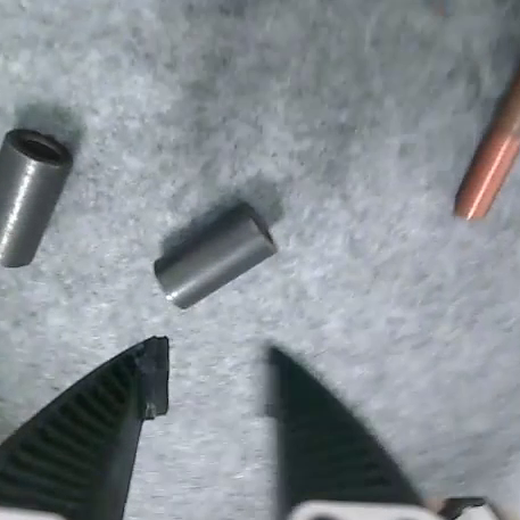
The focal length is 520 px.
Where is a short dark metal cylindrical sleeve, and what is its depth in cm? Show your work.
Location: (214, 254)
Edges: (162, 287), (264, 223)
Span in the image = √((264 − 162)² + (287 − 223)²) = 120 px
Physical span ≈ 3.8 cm
Distance from the camera = focal length × physical span ÷ span in the image = 520 × 3.8 ÷ 120 = 16.5 cm
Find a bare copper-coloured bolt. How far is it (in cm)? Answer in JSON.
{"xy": [508, 124], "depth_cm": 14.2}
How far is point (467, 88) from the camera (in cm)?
14.2
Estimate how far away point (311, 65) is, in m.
0.136
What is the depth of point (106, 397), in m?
0.109
